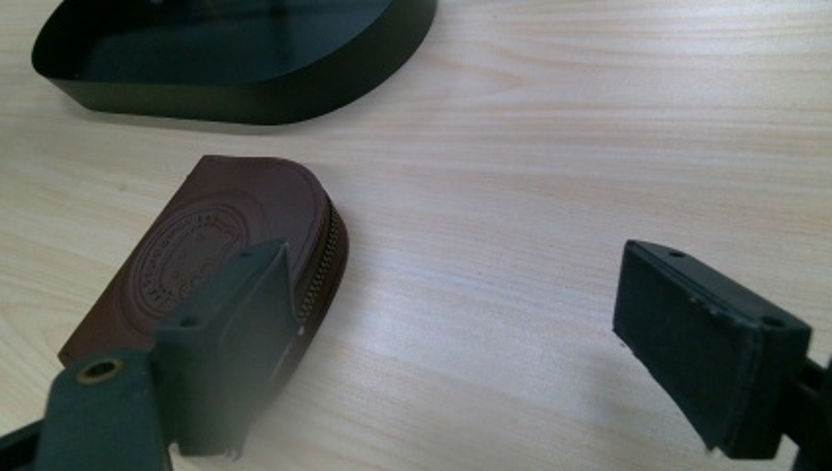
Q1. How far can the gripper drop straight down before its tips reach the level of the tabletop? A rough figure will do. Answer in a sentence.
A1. The drop is 4 centimeters.

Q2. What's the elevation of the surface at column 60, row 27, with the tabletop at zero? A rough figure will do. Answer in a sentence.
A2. It's 2 centimeters up.

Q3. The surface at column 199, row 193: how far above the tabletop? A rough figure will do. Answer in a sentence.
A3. It's 3 centimeters up.

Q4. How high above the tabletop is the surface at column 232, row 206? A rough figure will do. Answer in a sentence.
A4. Its height is 3 centimeters.

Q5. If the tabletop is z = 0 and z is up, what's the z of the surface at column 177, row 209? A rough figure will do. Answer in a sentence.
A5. Its height is 3 centimeters.

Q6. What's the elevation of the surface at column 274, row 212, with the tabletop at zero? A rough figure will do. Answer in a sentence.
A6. It's 3 centimeters up.

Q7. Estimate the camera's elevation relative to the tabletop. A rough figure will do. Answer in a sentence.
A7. The camera is at 14 centimeters.

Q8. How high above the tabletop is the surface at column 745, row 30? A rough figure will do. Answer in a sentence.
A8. It's 0 centimeters up.

